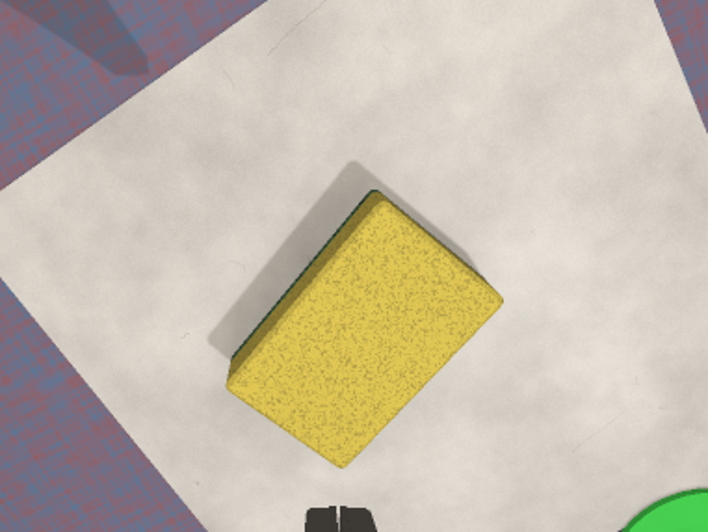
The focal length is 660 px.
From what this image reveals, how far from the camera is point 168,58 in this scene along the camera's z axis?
28.2cm

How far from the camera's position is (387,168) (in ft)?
0.998

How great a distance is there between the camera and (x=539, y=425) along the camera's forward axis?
34.8cm

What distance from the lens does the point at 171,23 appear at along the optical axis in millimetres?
279

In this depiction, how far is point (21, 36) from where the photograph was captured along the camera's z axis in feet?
0.897

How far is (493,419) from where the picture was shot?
34.5 centimetres

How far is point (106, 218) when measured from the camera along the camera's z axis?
0.296m
